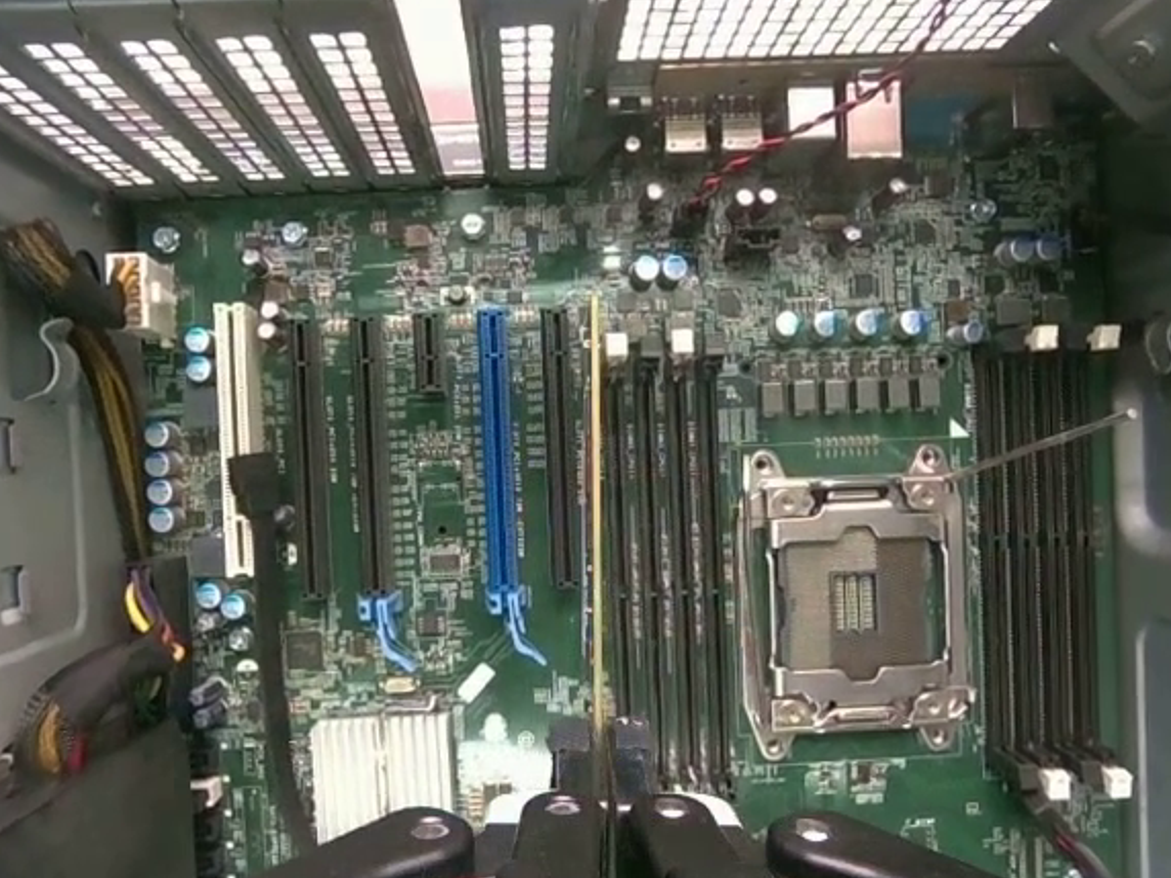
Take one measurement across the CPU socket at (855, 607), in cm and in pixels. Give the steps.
Physical span ~ 8.3 cm
Edge pixels: (850, 478), (860, 730)
Span in pixels = sqrt((860 - 850)**2 + (730 - 478)**2) = 252 px
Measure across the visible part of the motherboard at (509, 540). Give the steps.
Physical span ~ 30.8 cm
Edge pixels: (188, 556), (1106, 513)
Span in pixels = sqrt((1106 - 188)**2 + (556 - 513)**2) = 919 px
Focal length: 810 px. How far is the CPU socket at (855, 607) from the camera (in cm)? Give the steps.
Depth = focal length * physical span / span in pixels = 810 * 8.3 / 252 = 26.7 cm
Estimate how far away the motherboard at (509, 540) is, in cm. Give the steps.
Depth = focal length * physical span / span in pixels = 810 * 30.8 / 919 = 27.1 cm
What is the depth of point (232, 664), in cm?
26.7
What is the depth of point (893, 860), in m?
0.09
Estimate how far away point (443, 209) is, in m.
0.27
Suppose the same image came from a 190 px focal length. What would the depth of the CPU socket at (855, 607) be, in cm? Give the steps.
Depth = focal length * physical span / span in pixels = 190 * 8.3 / 252 = 6.3 cm
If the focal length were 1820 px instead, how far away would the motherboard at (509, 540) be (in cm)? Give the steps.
Depth = focal length * physical span / span in pixels = 1820 * 30.8 / 919 = 61.0 cm
